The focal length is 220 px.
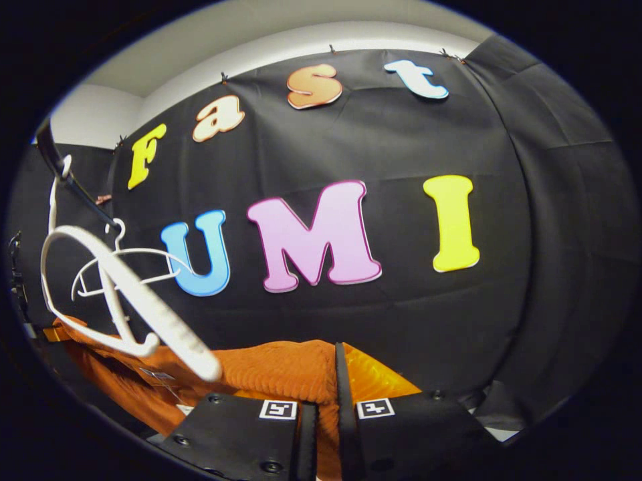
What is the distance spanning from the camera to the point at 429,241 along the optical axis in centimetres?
52.5

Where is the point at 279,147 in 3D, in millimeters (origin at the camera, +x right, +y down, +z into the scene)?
(-131, -328, 600)

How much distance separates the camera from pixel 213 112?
0.637 metres

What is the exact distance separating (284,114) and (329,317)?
75.4 cm

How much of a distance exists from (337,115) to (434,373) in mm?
1030

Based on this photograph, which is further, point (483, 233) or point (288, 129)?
point (288, 129)

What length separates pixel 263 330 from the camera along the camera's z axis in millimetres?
631

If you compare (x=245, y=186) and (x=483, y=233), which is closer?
(x=483, y=233)

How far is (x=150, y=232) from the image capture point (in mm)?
677

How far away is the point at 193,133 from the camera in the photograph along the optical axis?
2.121 feet

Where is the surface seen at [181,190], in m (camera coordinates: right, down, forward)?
(-0.520, -0.214, 0.655)

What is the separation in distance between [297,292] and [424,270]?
0.368 m

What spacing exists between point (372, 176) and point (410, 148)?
0.161 meters

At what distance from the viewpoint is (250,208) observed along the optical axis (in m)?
0.617

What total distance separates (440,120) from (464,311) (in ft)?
2.278

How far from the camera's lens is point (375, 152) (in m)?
0.554

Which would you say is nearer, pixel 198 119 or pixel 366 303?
pixel 366 303

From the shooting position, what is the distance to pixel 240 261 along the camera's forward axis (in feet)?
2.076

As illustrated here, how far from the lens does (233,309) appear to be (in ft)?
2.115

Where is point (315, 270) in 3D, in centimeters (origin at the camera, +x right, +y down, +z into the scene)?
(-1.4, 9.6, 59.0)

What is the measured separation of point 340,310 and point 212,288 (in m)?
0.439
